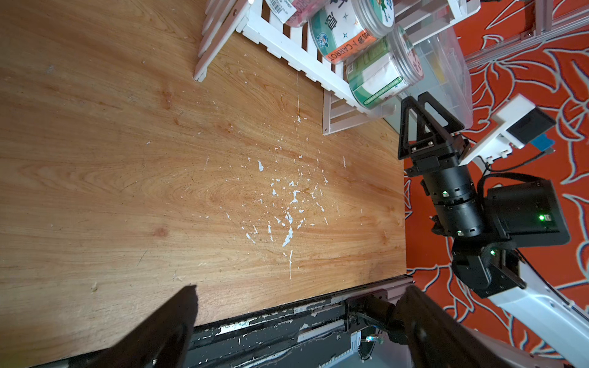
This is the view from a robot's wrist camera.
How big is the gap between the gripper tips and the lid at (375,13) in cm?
29.0cm from the fingertips.
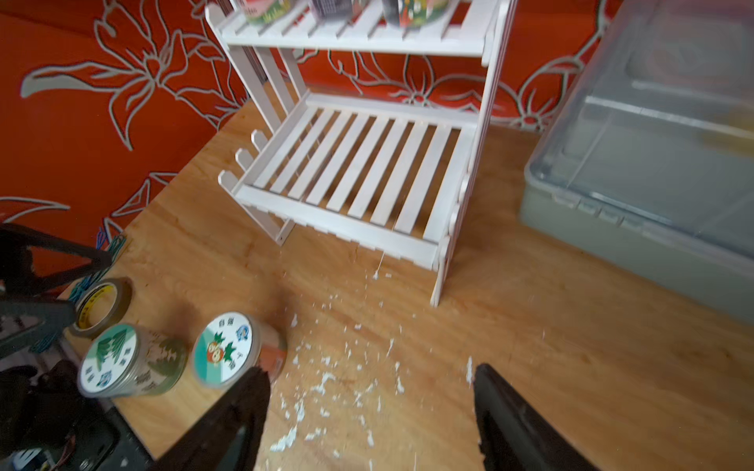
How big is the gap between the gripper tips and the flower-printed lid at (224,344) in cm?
29.6cm from the fingertips.
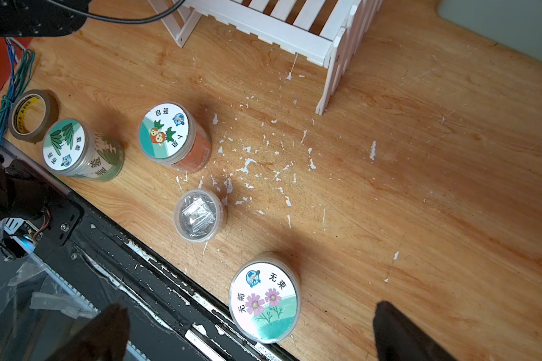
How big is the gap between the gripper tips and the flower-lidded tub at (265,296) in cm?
21.1cm from the fingertips.
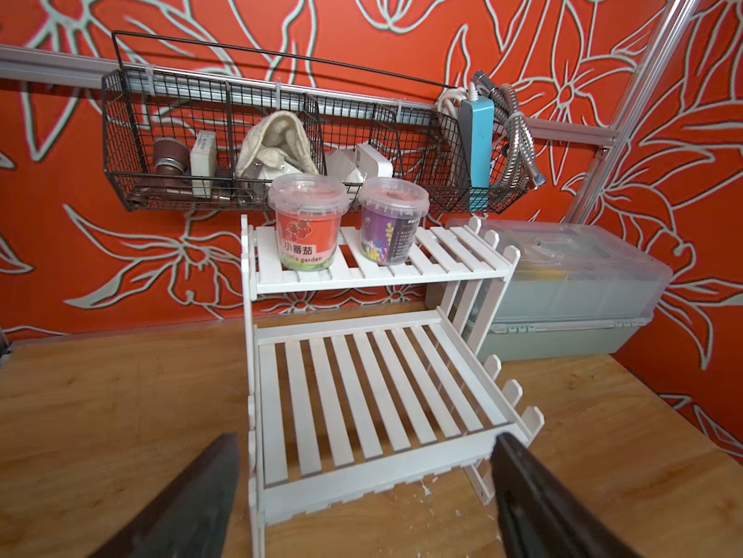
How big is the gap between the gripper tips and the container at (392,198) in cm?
23.3cm from the fingertips.
